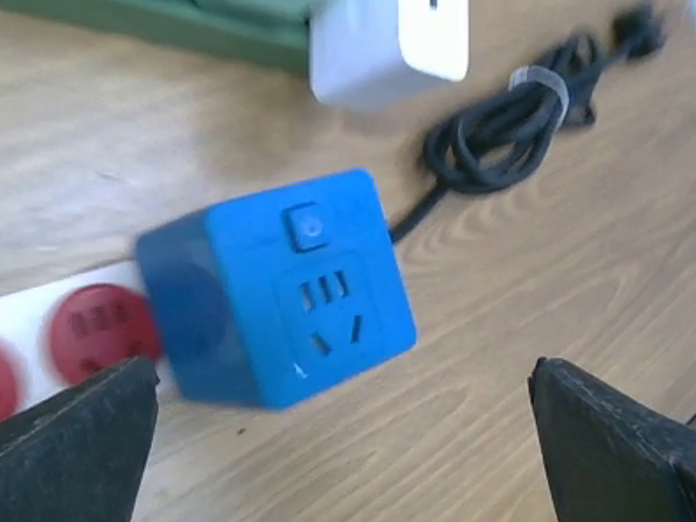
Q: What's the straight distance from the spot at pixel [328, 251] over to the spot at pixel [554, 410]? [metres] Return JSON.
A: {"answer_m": 0.088}
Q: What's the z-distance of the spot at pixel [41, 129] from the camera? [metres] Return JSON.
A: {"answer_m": 0.247}
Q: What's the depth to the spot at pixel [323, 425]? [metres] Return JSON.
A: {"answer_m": 0.297}
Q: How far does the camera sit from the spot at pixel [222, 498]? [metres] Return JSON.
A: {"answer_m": 0.267}
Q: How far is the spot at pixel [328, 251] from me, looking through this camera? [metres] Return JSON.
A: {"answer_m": 0.201}
